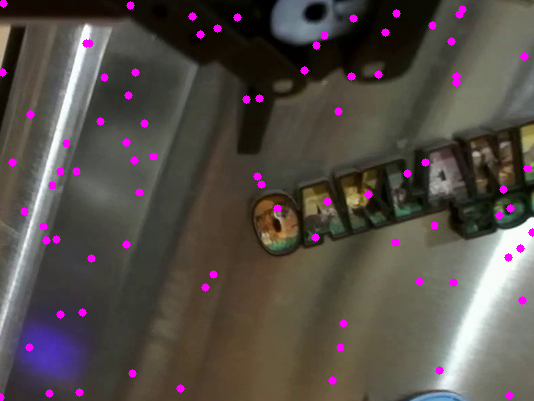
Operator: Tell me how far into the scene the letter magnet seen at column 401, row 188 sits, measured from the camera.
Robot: 252 mm
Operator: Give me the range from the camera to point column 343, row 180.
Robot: 248 mm
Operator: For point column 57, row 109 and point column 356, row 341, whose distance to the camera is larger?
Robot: Point column 356, row 341
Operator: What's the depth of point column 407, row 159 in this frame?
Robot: 254 mm
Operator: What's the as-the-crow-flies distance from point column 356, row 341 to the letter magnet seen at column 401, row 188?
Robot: 89 mm
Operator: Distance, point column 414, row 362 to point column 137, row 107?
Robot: 203 mm
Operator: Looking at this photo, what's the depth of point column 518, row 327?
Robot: 291 mm
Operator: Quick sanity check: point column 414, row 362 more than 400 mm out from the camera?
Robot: No
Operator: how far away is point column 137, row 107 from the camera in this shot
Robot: 238 mm
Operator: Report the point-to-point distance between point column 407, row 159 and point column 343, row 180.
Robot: 33 mm
